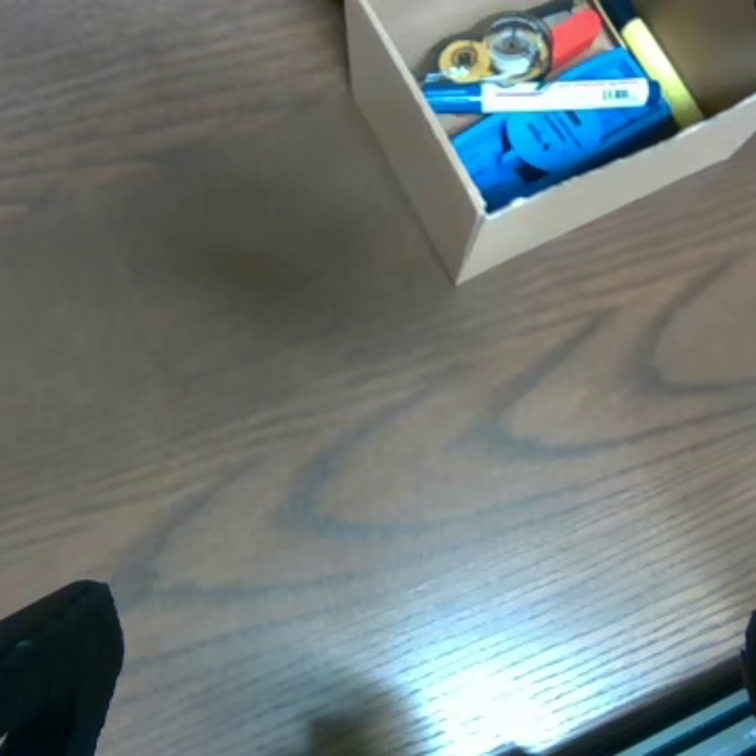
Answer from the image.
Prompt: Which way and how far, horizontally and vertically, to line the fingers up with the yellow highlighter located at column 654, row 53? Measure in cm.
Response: right 13.3; up 6.9

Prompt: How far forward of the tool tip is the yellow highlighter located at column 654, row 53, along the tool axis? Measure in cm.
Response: 37.3

